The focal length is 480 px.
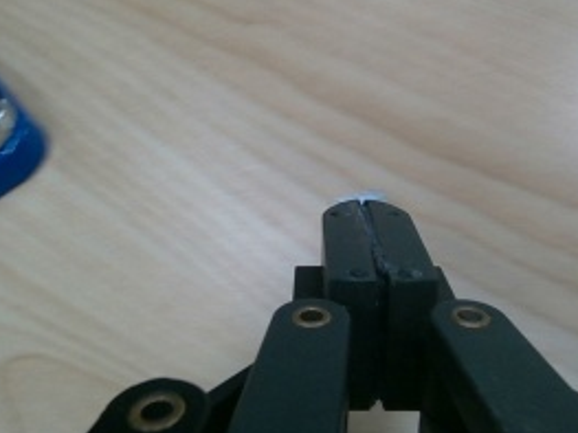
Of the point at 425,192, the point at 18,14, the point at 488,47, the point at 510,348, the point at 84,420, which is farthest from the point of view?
the point at 18,14

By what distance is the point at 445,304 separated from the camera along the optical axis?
7.1 cm

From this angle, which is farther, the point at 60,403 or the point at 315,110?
the point at 315,110

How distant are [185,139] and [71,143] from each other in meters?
0.037

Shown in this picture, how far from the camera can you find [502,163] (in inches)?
5.27

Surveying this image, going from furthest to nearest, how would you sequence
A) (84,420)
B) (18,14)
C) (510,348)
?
(18,14) > (84,420) > (510,348)

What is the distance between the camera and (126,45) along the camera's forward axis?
0.178 metres

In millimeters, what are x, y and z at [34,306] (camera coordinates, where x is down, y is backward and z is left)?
(23, -128, 66)

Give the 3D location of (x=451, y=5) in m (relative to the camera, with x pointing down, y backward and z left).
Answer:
(-0.078, -0.171, -0.060)

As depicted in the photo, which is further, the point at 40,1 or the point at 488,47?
the point at 40,1

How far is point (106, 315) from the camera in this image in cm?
12.4

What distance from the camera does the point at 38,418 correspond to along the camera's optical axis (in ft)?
0.372

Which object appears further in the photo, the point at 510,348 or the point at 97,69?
the point at 97,69

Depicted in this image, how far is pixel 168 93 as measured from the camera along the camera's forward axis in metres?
0.163

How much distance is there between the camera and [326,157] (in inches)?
5.58

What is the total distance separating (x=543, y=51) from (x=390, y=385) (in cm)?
13.5

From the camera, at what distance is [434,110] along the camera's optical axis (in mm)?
147

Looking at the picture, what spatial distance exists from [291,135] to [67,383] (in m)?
0.089

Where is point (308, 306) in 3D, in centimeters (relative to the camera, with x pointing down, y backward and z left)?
(1.3, -7.1, -0.3)

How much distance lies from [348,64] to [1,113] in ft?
0.350

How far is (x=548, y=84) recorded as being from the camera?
0.147 metres

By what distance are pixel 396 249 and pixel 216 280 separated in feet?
0.197
